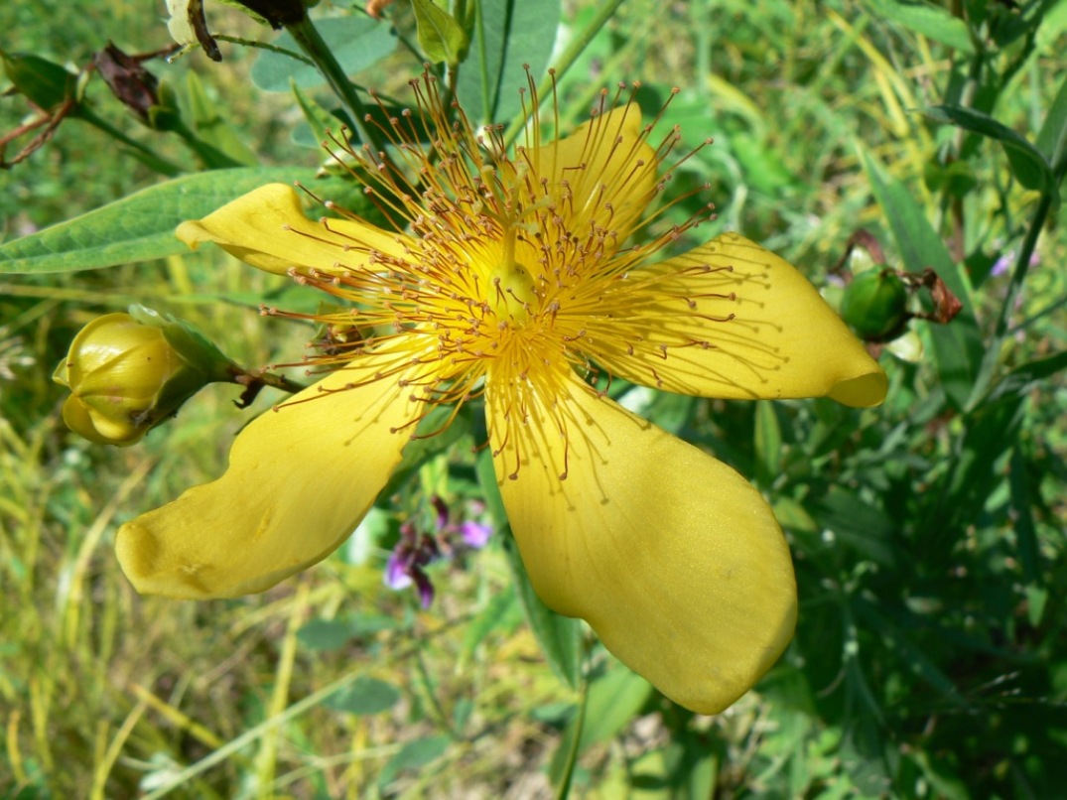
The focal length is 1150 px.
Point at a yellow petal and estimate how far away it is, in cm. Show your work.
Position in the image: (644, 542)
Opposite edges: (491, 382), (766, 670)
Span in pixels = √((766 − 491)² + (670 − 382)²) = 398 px
Real span ≈ 3.5 cm
Depth = focal length × real span / span in pixels = 1150 × 3.5 / 398 = 10.1 cm
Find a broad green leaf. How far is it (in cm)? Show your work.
Position in the image: (937, 257)
Opposite edges: (860, 148), (969, 396)
Span in pixels = √((969 − 860)² + (396 − 148)²) = 271 px
Real span ≈ 2.9 cm
Depth = focal length × real span / span in pixels = 1150 × 2.9 / 271 = 12.3 cm
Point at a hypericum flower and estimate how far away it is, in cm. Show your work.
Position in the image: (528, 351)
Opposite edges: (182, 233), (880, 399)
Span in pixels = √((880 − 182)² + (399 − 233)²) = 717 px
Real span ≈ 6.8 cm
Depth = focal length × real span / span in pixels = 1150 × 6.8 / 717 = 10.9 cm
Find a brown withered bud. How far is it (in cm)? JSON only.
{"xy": [128, 80], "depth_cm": 11.9}
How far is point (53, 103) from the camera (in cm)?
12.1
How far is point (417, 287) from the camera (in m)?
0.117
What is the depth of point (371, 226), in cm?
11.5
